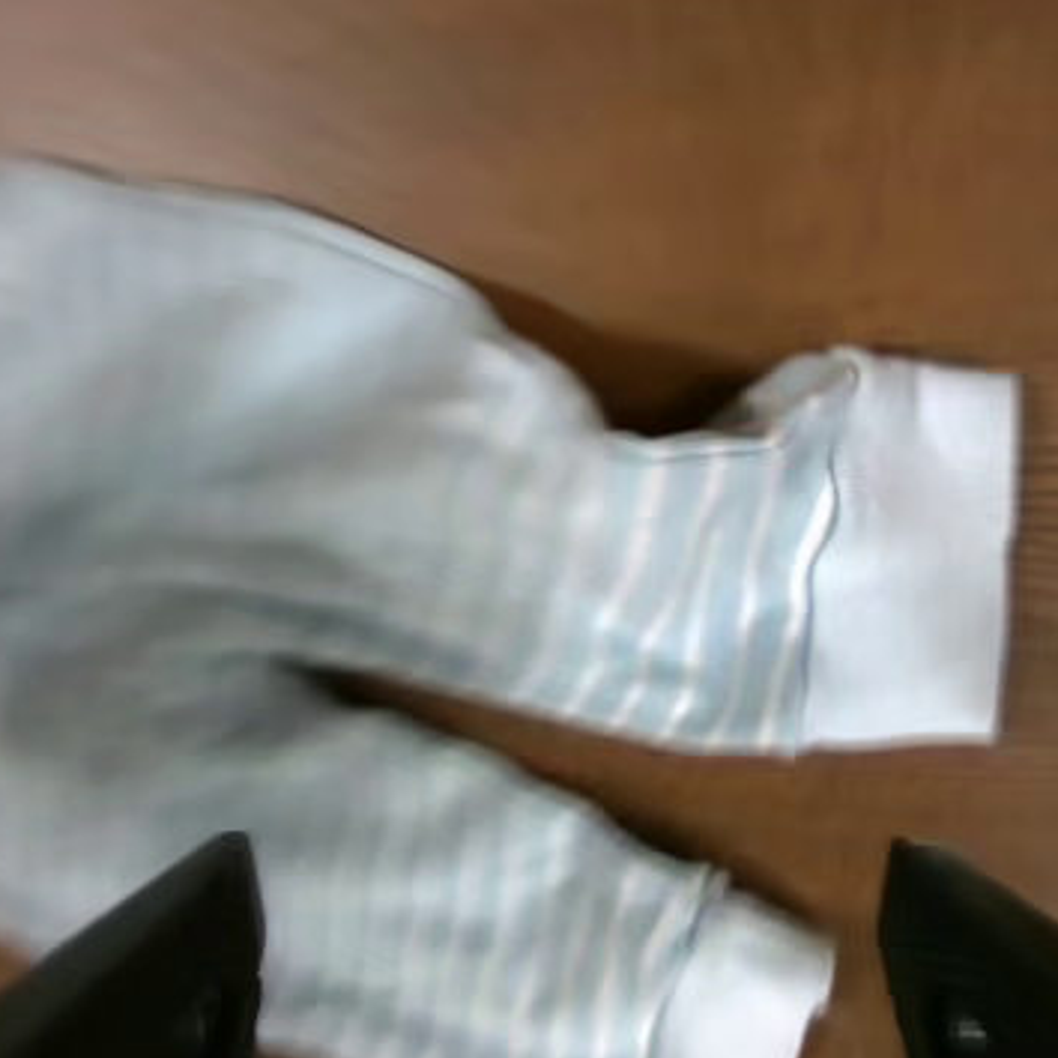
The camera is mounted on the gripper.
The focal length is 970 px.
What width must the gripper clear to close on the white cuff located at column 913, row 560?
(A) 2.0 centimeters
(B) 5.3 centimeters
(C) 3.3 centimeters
(C) 3.3 centimeters
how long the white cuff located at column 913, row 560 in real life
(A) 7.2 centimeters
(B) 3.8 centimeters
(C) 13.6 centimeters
(A) 7.2 centimeters
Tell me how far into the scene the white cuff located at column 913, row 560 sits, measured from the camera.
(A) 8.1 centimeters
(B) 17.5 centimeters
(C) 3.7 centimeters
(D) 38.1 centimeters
(B) 17.5 centimeters
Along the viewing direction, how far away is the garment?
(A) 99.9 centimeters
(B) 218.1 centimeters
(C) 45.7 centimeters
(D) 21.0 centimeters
(D) 21.0 centimeters
